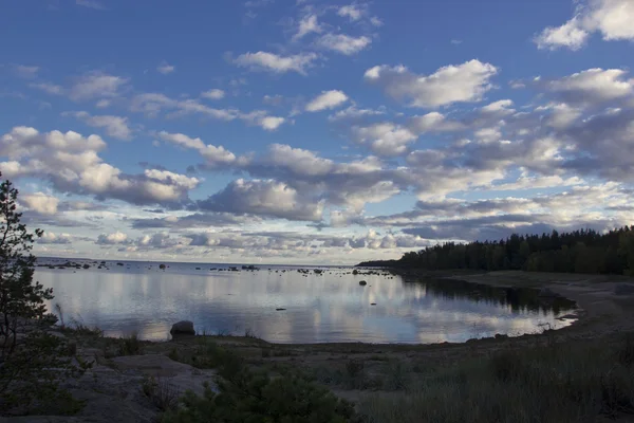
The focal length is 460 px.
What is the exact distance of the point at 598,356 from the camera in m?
9.05

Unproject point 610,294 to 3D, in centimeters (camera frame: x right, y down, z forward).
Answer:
(3617, 1023, 5734)

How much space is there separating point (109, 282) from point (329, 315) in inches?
1629

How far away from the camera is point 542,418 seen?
579 centimetres

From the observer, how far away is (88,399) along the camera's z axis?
6.80 meters

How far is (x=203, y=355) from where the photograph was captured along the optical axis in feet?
51.3

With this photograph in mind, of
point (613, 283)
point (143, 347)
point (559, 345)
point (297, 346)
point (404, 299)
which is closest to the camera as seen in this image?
point (559, 345)

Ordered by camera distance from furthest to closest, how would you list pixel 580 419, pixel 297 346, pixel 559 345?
pixel 297 346 > pixel 559 345 > pixel 580 419

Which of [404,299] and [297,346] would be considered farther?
[404,299]

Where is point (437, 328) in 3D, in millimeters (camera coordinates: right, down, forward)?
(8401, 8108, 32281)

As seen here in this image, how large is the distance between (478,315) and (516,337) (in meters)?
16.7

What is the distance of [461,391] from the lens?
7516 mm

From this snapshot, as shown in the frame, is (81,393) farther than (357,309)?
No

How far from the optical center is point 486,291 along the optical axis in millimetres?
71625

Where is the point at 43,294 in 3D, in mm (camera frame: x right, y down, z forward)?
(-3073, 933, 5230)

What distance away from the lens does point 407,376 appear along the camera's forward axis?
420 inches

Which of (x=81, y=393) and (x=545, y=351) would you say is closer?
(x=81, y=393)

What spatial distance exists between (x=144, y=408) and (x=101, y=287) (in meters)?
56.7

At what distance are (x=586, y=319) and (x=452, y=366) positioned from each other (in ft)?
91.5

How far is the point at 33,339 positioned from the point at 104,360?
7.57 m

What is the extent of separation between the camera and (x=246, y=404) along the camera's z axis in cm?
368

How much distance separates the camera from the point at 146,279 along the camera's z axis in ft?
261

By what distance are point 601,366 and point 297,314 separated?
104 ft
